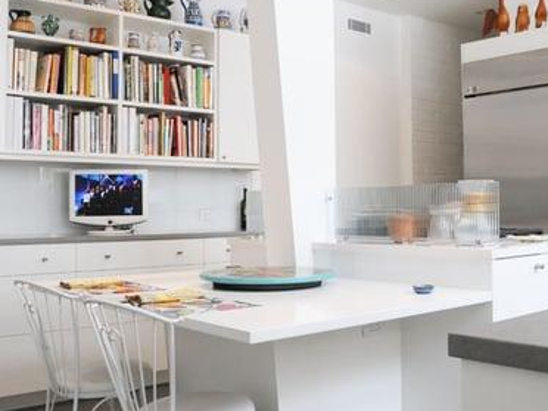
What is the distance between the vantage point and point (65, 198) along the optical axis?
4.40 meters

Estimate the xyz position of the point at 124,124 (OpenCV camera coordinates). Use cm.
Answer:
(-90, -49, 432)

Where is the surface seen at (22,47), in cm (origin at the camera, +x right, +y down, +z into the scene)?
(-146, -92, 417)

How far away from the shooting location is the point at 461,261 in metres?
2.25

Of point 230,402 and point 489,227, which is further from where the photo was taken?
point 489,227

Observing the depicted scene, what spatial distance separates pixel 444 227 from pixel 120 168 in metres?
2.60

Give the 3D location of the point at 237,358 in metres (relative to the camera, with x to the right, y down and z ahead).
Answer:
(-0.12, 0.49, 2.31)

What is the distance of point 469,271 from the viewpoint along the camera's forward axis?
224 cm

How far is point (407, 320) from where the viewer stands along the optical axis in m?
2.48

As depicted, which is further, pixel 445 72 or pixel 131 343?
pixel 445 72

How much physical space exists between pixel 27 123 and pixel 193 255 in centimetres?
121

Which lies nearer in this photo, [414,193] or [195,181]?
[414,193]

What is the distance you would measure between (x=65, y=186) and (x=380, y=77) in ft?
9.63

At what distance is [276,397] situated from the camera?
84.1 inches

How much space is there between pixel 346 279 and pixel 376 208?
30 centimetres

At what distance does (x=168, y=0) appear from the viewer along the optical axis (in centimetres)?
456

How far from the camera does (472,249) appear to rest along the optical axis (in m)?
2.24

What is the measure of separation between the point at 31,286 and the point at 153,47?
247cm

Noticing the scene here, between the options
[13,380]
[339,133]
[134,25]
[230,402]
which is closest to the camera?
[230,402]

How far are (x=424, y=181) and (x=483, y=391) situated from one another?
17.7 ft

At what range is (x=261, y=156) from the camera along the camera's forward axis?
2701mm

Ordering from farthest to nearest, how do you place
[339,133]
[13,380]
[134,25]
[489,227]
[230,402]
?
[339,133] > [134,25] > [13,380] > [489,227] > [230,402]

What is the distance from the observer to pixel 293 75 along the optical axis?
261 centimetres
